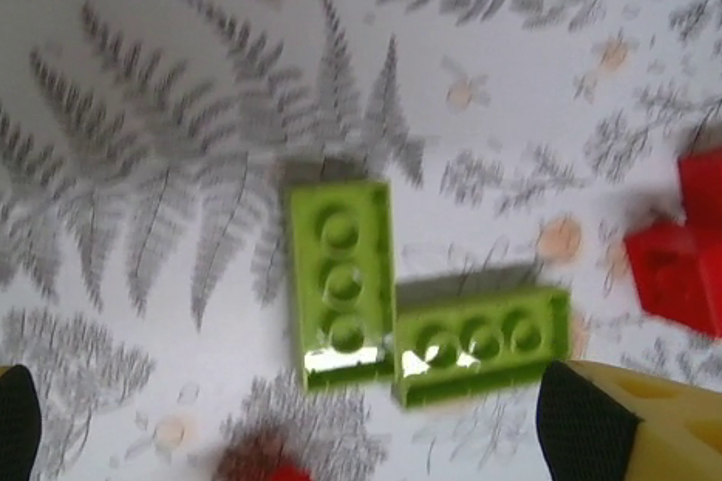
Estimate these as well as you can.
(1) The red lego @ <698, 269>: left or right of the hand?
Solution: Right.
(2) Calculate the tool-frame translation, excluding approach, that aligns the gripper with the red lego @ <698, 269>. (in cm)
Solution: Right by 13.7cm, down by 4.4cm.
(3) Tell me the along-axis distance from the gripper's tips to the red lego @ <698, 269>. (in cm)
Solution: 9.4cm.
